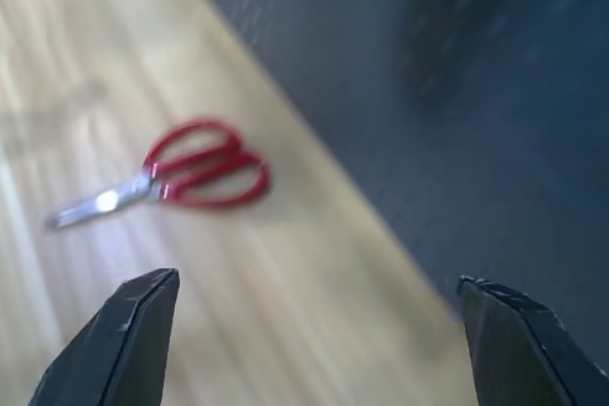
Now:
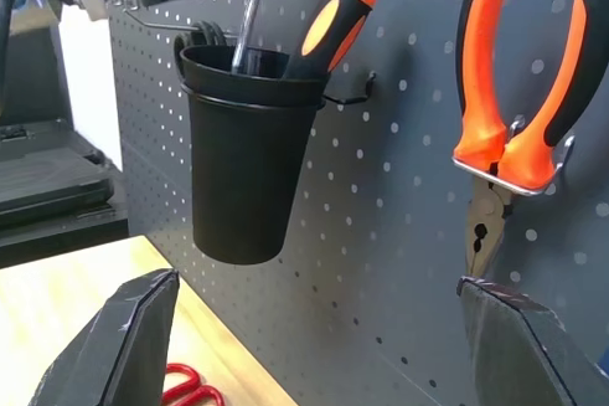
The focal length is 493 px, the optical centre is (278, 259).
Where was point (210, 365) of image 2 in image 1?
[254, 129]
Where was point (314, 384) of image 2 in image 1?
[383, 160]
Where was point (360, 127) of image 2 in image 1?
out of view
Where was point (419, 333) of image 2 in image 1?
[575, 82]
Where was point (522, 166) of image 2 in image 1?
out of view
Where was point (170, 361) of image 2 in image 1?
[207, 119]
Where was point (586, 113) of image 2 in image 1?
out of view
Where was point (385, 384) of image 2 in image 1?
[490, 160]
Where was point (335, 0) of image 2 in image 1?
out of view
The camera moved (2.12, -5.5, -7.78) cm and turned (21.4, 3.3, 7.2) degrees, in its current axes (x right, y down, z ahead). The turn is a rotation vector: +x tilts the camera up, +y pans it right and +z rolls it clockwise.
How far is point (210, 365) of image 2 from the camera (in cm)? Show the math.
Same point in image 1: (254, 129)
Lens distortion: small
Without the rotation = (254, 129) rotated by (-21.4, -3.3, -7.2) degrees = (222, 321)
Shift in y = 321 − 365 = -44 px
Pixels from centre = 321 − 259 = 62 px
Depth = (focal length × move down − pixels from centre × move ahead) ÷ shift = (493 × (-5.5) − 62 × (-7.78)) ÷ (-44) = (-2711.5 − (-482.36)) ÷ (-44) = -2229.14 ÷ (-44) = 50.7 cm
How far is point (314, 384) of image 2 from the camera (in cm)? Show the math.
Same point in image 1: (383, 160)
Lens distortion: small
Without the rotation = (383, 160) rotated by (-21.4, -3.3, -7.2) degrees = (351, 335)
Shift in y = 335 − 384 = -49 px
Pixels from centre = 335 − 259 = 76 px
Depth = (focal length × move down − pixels from centre × move ahead) ÷ shift = (493 × (-5.5) − 76 × (-7.78)) ÷ (-49) = (-2711.5 − (-591.28)) ÷ (-49) = -2120.22 ÷ (-49) = 43.3 cm
